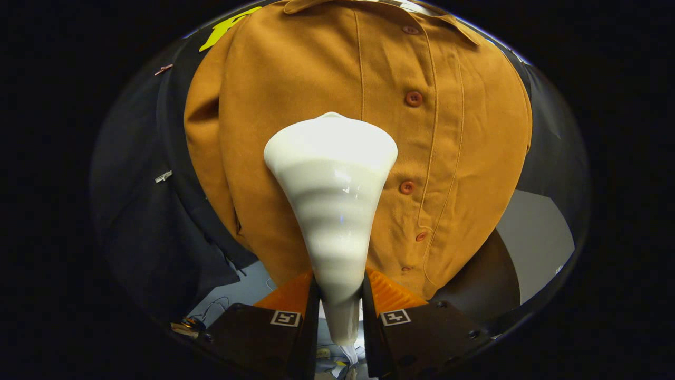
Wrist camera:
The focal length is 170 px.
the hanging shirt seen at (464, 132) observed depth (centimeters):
12.6
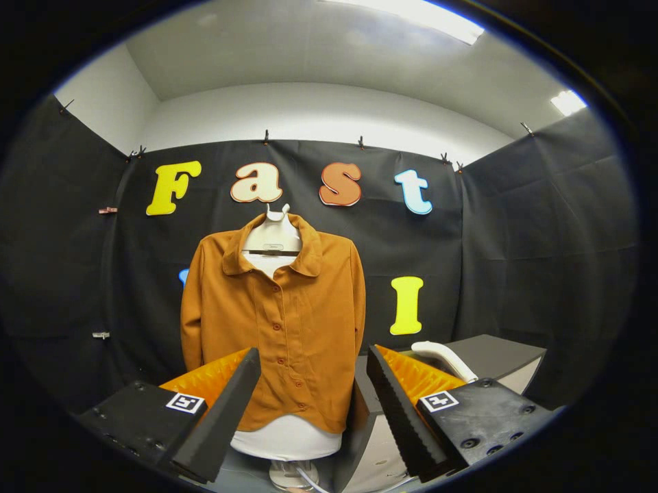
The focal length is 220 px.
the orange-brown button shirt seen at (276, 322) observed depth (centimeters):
45.6
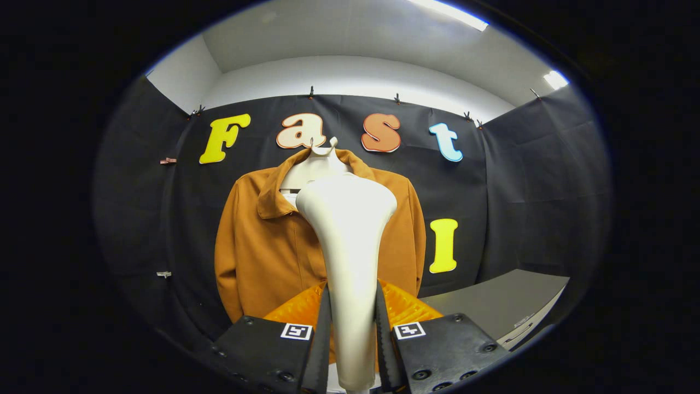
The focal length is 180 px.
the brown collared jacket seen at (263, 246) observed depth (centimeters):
29.0
